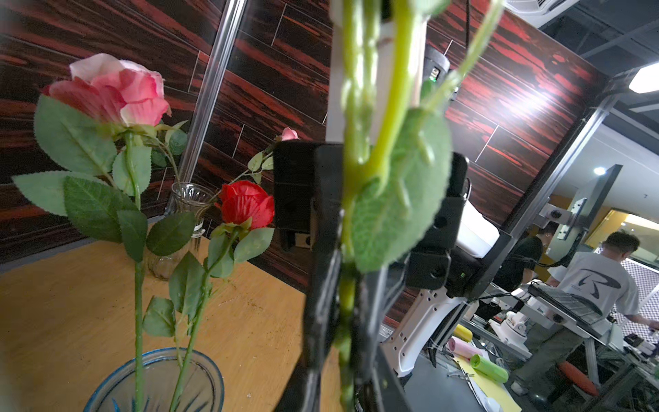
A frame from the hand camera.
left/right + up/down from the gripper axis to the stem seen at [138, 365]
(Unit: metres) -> left 0.183 metres; down 0.127 metres
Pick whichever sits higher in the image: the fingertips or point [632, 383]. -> the fingertips
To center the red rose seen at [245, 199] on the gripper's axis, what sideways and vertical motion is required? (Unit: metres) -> left 0.111 metres; down 0.029 metres
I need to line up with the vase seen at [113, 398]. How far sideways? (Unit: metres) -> left 0.191 metres
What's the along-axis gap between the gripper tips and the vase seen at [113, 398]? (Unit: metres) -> 0.044 metres
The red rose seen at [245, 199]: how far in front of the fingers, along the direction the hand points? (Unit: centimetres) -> 19.1 centimetres
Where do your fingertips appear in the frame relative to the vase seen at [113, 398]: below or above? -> above
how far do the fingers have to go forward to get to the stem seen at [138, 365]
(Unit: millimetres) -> 66 millimetres
